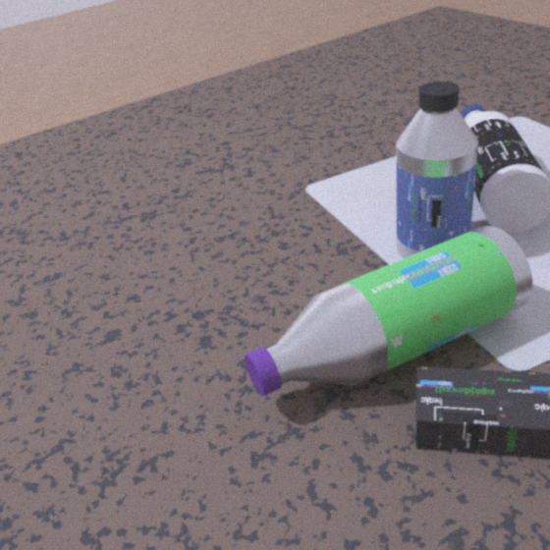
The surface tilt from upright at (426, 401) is 90°.
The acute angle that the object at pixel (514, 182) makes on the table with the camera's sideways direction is 88°.
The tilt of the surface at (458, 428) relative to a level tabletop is 89°.
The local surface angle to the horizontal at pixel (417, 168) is 90°.
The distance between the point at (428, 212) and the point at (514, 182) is 9.0 centimetres.
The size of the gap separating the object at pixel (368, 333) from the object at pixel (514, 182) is 7.2 centimetres.
